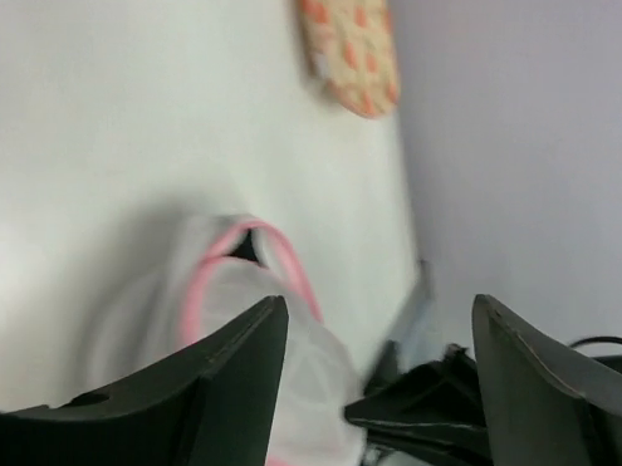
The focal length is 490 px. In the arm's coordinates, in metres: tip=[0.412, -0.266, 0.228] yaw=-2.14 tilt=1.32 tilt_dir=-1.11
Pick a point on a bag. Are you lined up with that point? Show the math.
Bag: at (176, 305)
Going straight down, the gripper lands at: (13, 303)
Offset right in the picture ≈ 0.058 m
Offset up in the picture ≈ -0.001 m
Picture right, in the arm's axes = (cos(yaw), sin(yaw)) = (cos(-2.14), sin(-2.14)) = (-0.539, -0.842)
Picture up, in the arm's axes = (-sin(yaw), cos(yaw)) = (0.842, -0.539)
Move = offset right * picture right + offset up * picture up = 0.058 * (-0.539, -0.842) + (-0.001) * (0.842, -0.539) = (-0.032, -0.048) m
Target = tip + move = (0.412, -0.266) + (-0.032, -0.048) = (0.380, -0.314) m
Distance to move = sqrt((-0.032)^2 + (-0.048)^2) = 0.058 m
Lined up (within 0.02 m)? 0.058 >= 0.02, so no
